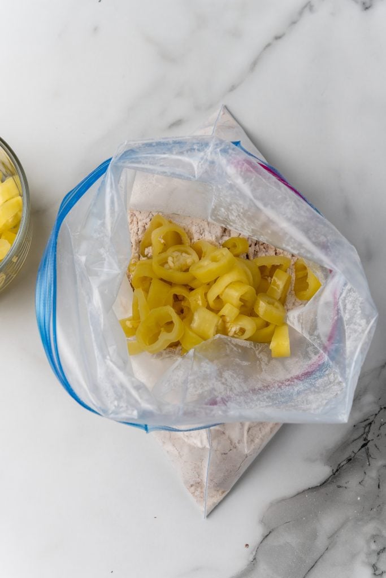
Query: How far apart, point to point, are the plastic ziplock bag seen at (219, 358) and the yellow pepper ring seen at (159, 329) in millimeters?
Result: 41 millimeters
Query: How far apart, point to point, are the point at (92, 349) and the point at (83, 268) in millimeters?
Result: 50 millimeters
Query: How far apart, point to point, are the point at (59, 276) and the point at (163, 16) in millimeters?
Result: 211 millimeters
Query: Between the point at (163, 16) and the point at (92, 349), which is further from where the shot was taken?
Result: The point at (163, 16)
